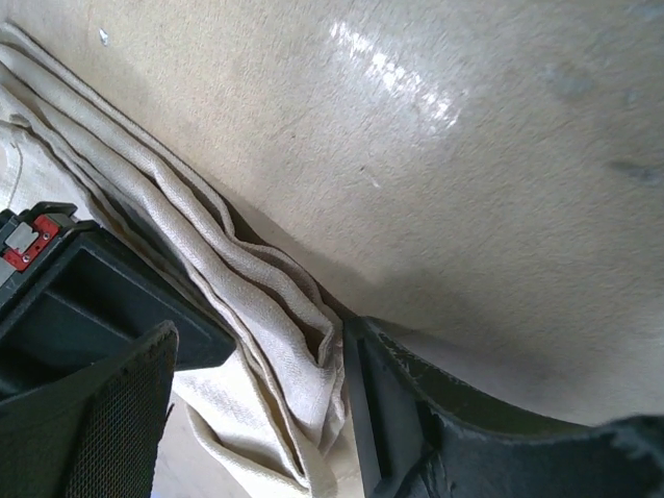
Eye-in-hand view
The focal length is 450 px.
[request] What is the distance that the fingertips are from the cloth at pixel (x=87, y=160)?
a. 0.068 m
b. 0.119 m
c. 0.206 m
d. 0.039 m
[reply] b
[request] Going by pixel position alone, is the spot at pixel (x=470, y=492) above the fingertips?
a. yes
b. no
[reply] b
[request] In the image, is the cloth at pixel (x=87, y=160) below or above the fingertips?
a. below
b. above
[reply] b
